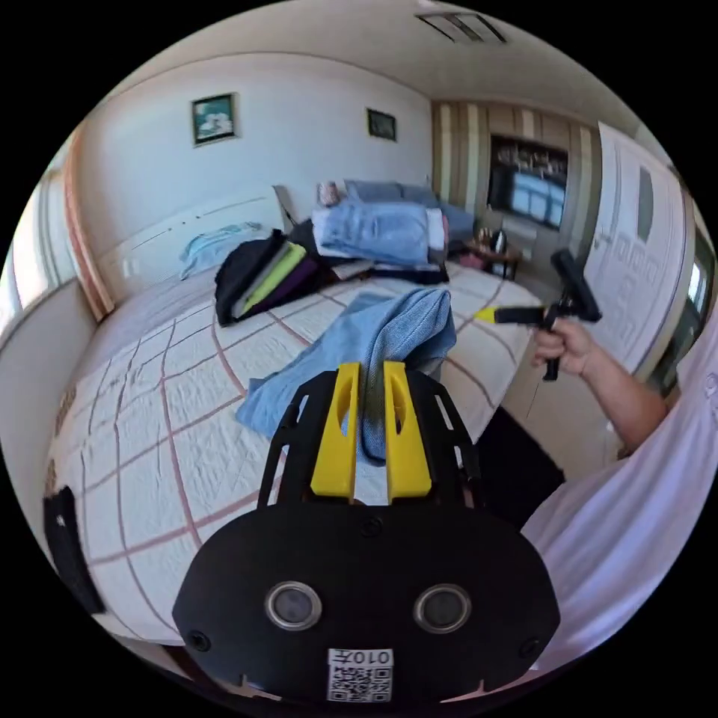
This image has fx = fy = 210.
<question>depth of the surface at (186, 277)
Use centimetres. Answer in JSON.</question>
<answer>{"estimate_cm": 121.1}</answer>
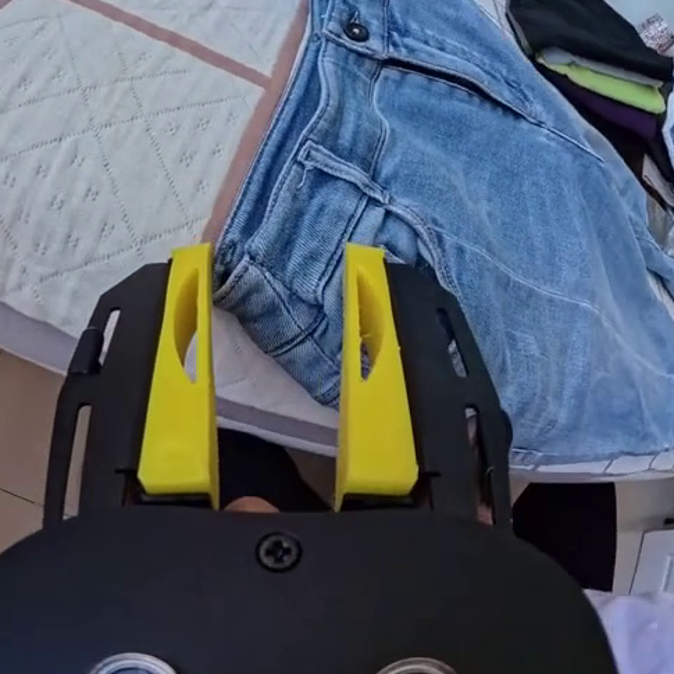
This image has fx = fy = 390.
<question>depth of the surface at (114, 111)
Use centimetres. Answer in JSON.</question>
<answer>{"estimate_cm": 15.9}</answer>
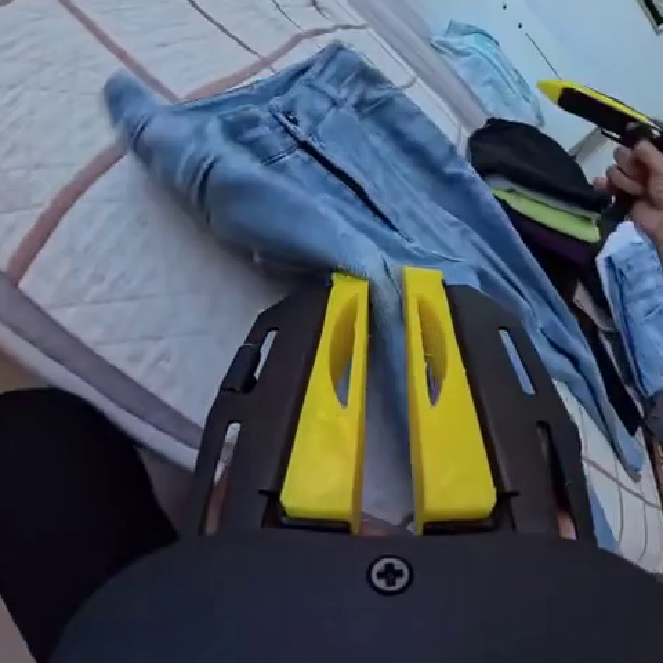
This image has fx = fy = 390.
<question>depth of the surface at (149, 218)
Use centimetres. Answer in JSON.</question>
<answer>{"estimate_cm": 24.6}</answer>
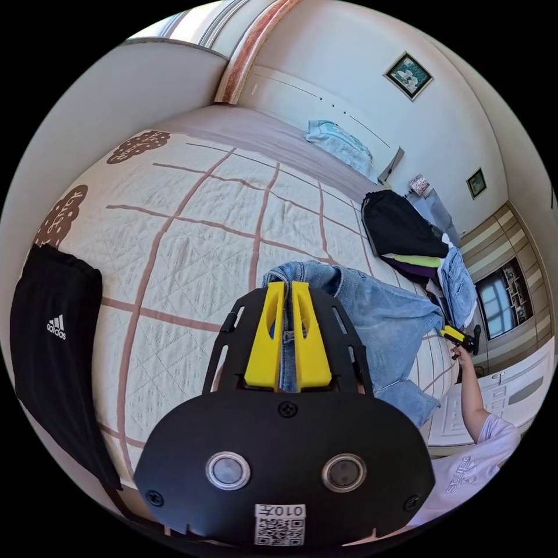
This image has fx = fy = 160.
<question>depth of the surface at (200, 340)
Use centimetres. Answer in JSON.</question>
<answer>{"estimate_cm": 22.4}</answer>
